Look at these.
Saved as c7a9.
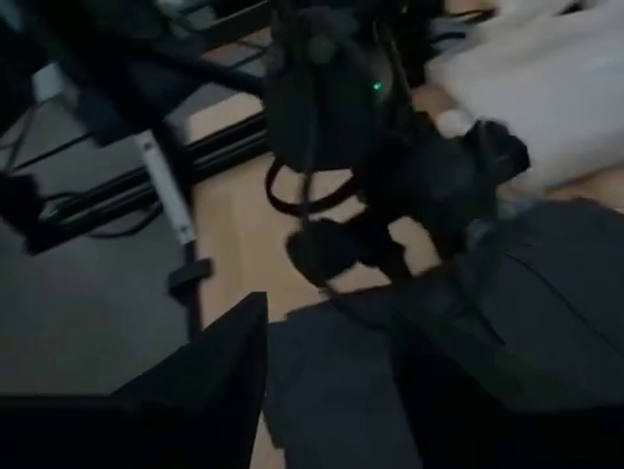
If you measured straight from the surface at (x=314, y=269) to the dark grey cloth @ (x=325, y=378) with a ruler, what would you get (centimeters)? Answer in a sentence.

The straight-line distance between the surface at (x=314, y=269) and the dark grey cloth @ (x=325, y=378) is 14.2 cm.

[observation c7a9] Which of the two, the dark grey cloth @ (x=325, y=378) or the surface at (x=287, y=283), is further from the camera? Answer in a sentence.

Ranking the dark grey cloth @ (x=325, y=378) and the surface at (x=287, y=283) by depth, the farther comes out as the surface at (x=287, y=283).

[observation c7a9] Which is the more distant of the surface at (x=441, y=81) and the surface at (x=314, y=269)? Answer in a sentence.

Of the surface at (x=441, y=81) and the surface at (x=314, y=269), the more distant from the viewpoint is the surface at (x=441, y=81).

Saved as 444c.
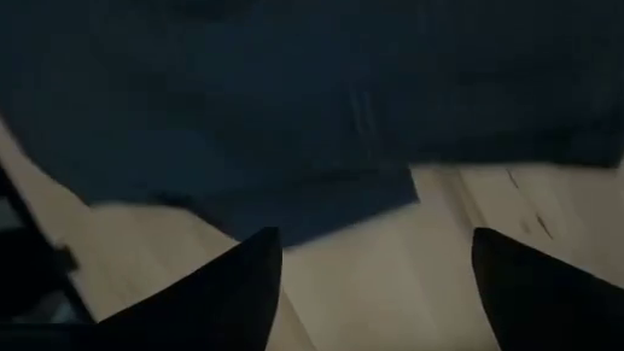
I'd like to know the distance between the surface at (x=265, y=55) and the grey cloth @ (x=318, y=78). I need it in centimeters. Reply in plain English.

Straight-line distance, the surface at (x=265, y=55) to the grey cloth @ (x=318, y=78): 3.5 cm.

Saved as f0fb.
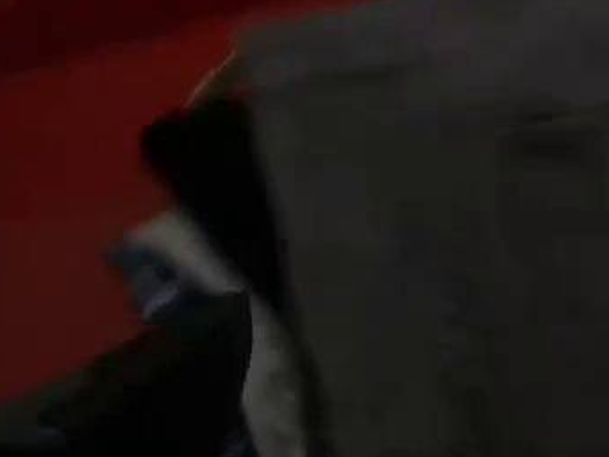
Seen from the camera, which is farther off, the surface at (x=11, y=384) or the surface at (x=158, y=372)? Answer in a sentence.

Of the surface at (x=11, y=384) and the surface at (x=158, y=372), the one farther from the camera is the surface at (x=11, y=384).

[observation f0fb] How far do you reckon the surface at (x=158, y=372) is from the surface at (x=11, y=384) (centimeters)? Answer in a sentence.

Measured in 3D, the distance from the surface at (x=158, y=372) to the surface at (x=11, y=384) is 20.5 cm.

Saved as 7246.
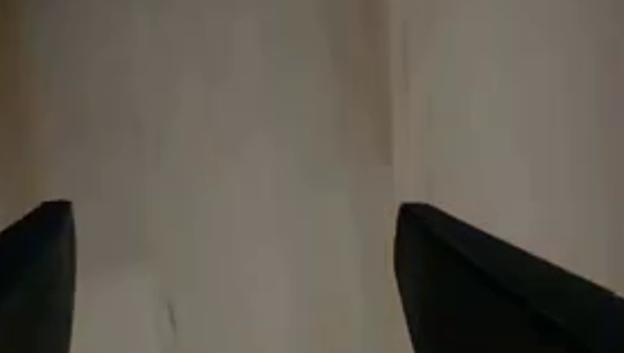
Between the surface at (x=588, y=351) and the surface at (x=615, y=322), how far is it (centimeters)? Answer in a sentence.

From the surface at (x=615, y=322) to the surface at (x=588, y=351) it is 0.6 cm.

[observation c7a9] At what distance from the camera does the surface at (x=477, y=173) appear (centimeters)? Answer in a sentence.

The camera is separated from the surface at (x=477, y=173) by 26.3 cm.

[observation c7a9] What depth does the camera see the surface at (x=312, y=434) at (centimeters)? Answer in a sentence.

The distance between the lens and the surface at (x=312, y=434) is 35.1 cm.

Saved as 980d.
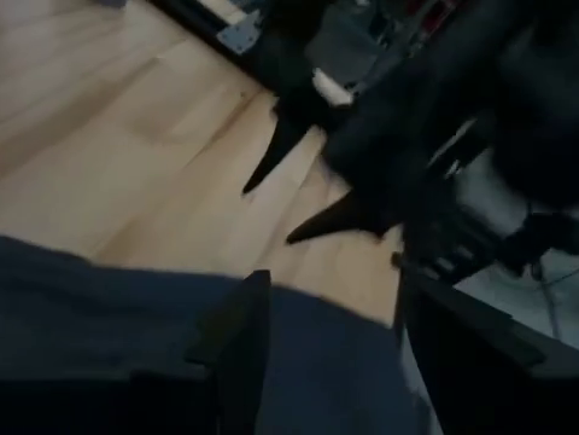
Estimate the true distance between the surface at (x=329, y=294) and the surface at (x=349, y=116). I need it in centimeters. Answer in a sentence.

The distance from the surface at (x=329, y=294) to the surface at (x=349, y=116) is 28.8 cm.

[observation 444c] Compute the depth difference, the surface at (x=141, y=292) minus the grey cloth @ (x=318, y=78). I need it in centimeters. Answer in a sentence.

How much farther the surface at (x=141, y=292) is than the grey cloth @ (x=318, y=78) from the camera: 11.6 cm.

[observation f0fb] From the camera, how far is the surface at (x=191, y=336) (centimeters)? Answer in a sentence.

Relative to the camera, the surface at (x=191, y=336) sits at a depth of 8.8 cm.

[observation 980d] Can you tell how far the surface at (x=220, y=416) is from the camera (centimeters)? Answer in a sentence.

Judging by eye, the surface at (x=220, y=416) is 6.3 cm from the camera.

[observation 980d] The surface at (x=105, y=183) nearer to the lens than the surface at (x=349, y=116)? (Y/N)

N

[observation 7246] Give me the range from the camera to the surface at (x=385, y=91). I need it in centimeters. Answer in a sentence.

Along the camera's viewing axis, the surface at (x=385, y=91) is 27.4 cm out.

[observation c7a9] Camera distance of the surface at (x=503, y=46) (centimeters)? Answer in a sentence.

The z-distance from the camera to the surface at (x=503, y=46) is 53.6 cm.

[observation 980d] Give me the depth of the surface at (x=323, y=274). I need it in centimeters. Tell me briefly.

The surface at (x=323, y=274) is at a depth of 50.2 cm.

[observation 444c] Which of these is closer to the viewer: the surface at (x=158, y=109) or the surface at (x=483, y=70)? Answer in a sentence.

The surface at (x=158, y=109) and the surface at (x=483, y=70) differ in depth, and the closer of them is the surface at (x=483, y=70).

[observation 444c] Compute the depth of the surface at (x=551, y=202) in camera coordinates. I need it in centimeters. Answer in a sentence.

The camera sees the surface at (x=551, y=202) at a depth of 20.3 cm.

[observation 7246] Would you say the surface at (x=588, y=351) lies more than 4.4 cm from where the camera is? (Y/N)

Y

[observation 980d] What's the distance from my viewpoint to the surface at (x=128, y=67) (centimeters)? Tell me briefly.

The surface at (x=128, y=67) sits 52.9 cm from the camera.

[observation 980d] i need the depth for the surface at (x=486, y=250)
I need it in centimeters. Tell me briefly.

The surface at (x=486, y=250) sits 73.3 cm from the camera.

